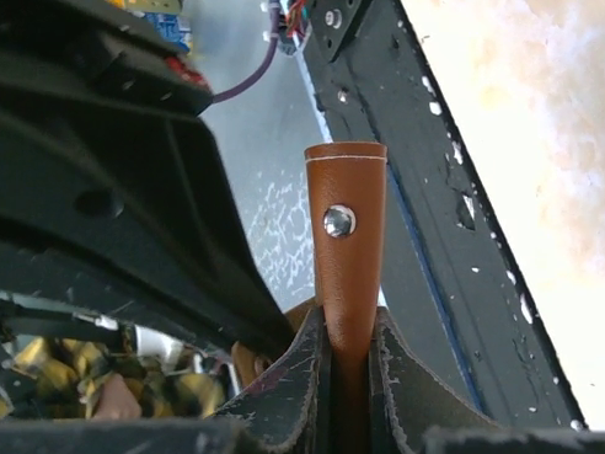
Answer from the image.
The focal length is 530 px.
i need the depth for the narrow strap at <347, 252>
(Unit: m)
Answer: 0.108
distance camera pixel <412, 212>
(Unit: m)
Answer: 0.333
How far apart are pixel <440, 211> and pixel <412, 212> in real space, point to point? (Unit: m)
Answer: 0.028
